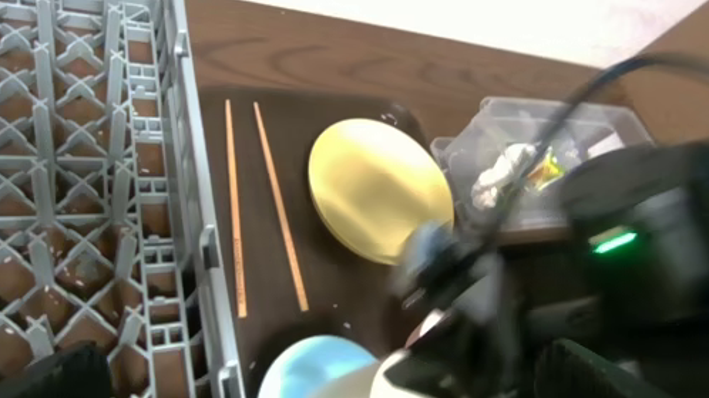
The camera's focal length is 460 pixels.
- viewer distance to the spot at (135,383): 32.9 centimetres
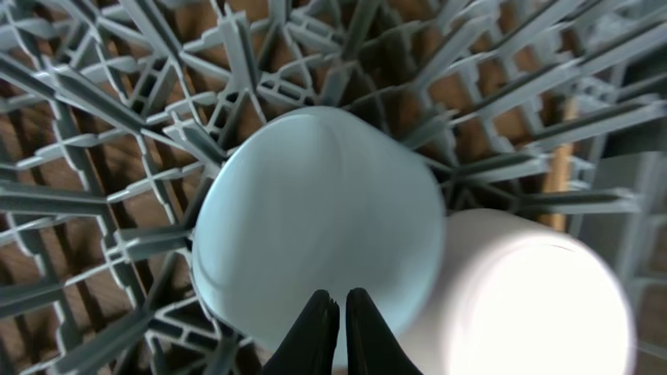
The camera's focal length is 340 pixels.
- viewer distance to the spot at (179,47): 21.1 centimetres
